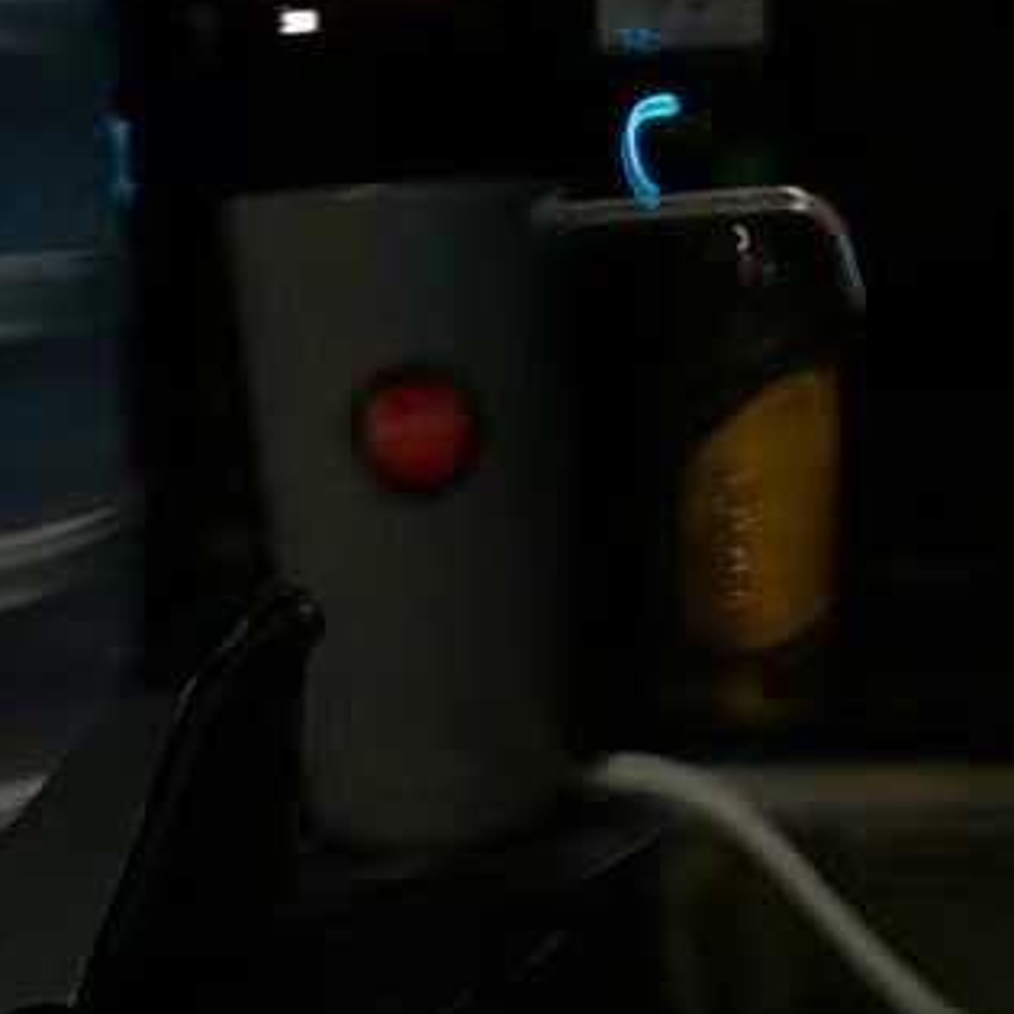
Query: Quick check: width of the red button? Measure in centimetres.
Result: about 3.6 cm
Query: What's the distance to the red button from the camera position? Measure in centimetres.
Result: about 44.9 cm
